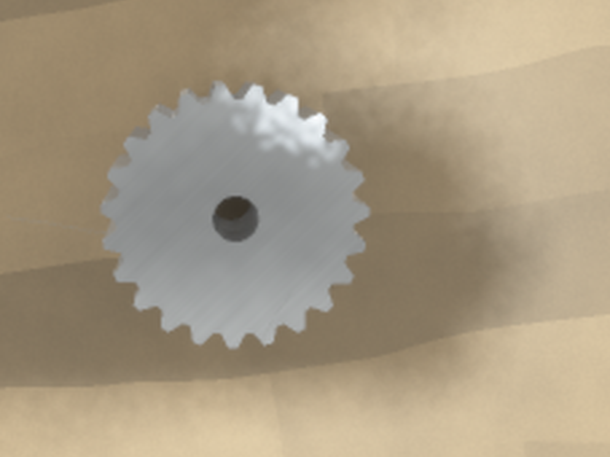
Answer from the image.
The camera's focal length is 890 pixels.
| the gear located at x=245, y=254 distance to camera | 17.5 centimetres. |
| pixel x=6, y=401 / the gear located at x=245, y=254 distance | 6.9 centimetres. |
| pixel x=6, y=401 depth (from camera) | 19.8 centimetres. |
| range to pixel x=235, y=447 | 20.7 centimetres. |
| pixel x=431, y=6 z distance from camera | 19.2 centimetres. |
| depth at pixel x=38, y=399 | 19.9 centimetres. |
